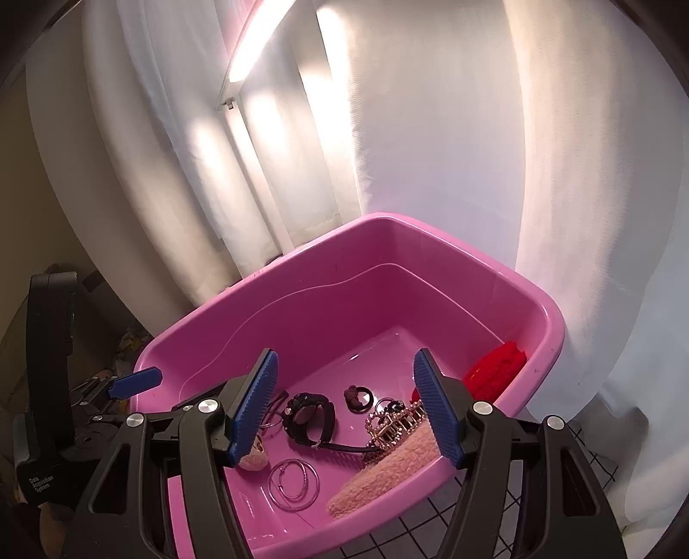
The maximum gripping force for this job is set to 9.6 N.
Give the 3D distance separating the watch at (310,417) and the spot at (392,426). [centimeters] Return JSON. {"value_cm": 11.5}
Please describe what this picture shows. A black gripper with blue finger pads is positioned over a pink plastic tub containing a black watch, thin metal hoops, a fuzzy pink item, a red item and other small accessories, with white curtains and a bright light behind it.
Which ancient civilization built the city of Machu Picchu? Machu Picchu was built by the Inca civilization.
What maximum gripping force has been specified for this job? 9.6 N
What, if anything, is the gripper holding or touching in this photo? The gripper does not appear to be holding anything.
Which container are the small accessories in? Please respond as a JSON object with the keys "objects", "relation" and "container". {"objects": "small accessories", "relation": "in", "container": "pink plastic tub"}
